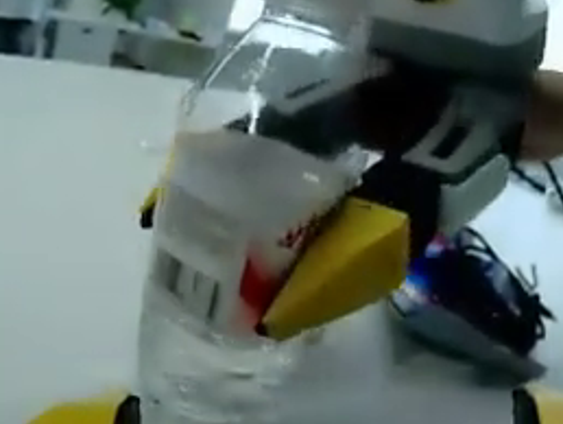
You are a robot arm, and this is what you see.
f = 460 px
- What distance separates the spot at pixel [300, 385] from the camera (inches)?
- That's 8.5 inches.
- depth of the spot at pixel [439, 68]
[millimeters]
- Its depth is about 183 millimeters.
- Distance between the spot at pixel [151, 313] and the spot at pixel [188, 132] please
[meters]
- Looks like 0.056 meters.
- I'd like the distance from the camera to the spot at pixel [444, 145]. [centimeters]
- Estimated at 14.9 centimeters.
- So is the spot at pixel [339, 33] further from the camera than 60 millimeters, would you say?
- Yes.
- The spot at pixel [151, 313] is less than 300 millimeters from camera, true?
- Yes.
